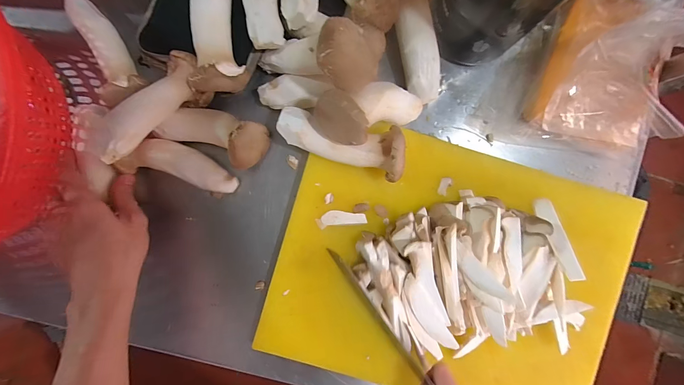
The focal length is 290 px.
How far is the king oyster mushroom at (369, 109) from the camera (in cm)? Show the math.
Edges: (309, 120), (422, 104)
Real size ~ 11.6 cm
Size in the image = sqrt((422 - 309)**2 + (120 - 104)**2) = 114 px
Depth = focal length * real size / size in the image = 290 * 11.6 / 114 = 29.5 cm
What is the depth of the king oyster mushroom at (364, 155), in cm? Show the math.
Edges: (279, 114), (404, 158)
Real size ~ 14.0 cm
Size in the image = sqrt((404 - 279)**2 + (158 - 114)**2) = 133 px
Depth = focal length * real size / size in the image = 290 * 14.0 / 133 = 30.5 cm
